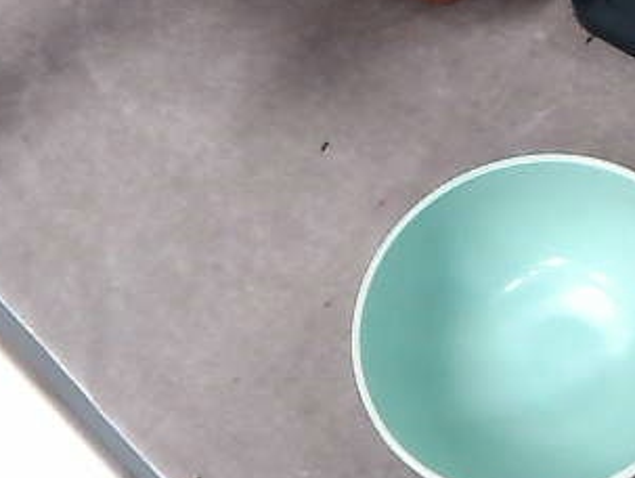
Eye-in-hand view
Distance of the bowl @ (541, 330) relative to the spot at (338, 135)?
About 13.5 centimeters.
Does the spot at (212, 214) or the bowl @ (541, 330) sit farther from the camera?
The spot at (212, 214).
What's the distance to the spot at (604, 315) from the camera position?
About 34.1 centimeters.
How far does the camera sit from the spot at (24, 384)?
About 43.9 centimeters.
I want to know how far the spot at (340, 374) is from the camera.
About 37.8 centimeters.
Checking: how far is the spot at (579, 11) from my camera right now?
About 40.0 centimeters.
